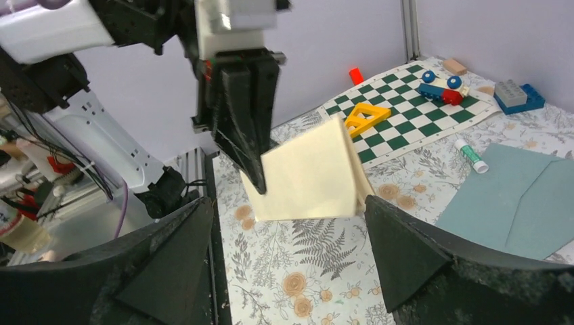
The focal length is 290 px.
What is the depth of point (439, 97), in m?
0.660
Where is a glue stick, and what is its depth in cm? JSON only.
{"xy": [479, 165], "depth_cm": 49.6}
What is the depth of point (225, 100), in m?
0.267
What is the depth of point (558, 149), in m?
0.488
